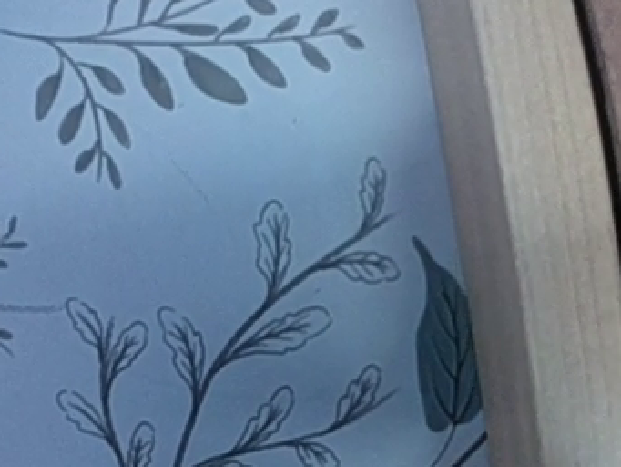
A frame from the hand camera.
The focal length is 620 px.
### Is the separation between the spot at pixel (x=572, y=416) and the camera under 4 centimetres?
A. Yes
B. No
B. No

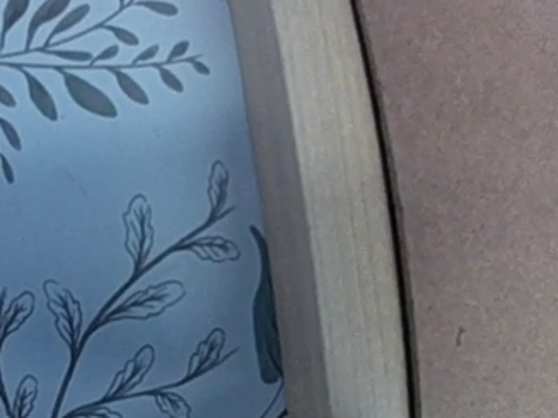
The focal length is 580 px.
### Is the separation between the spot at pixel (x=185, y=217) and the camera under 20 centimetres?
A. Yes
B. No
A. Yes

